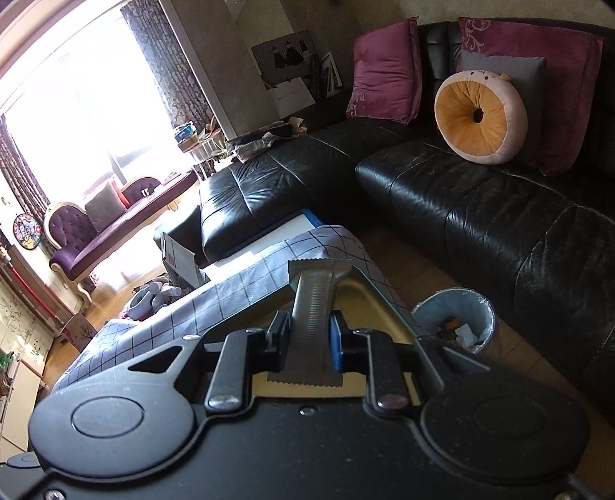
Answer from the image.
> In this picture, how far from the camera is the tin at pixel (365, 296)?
28.5 centimeters
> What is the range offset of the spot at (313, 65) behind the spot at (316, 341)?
184.3 centimeters
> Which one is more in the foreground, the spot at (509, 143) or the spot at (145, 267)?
the spot at (509, 143)
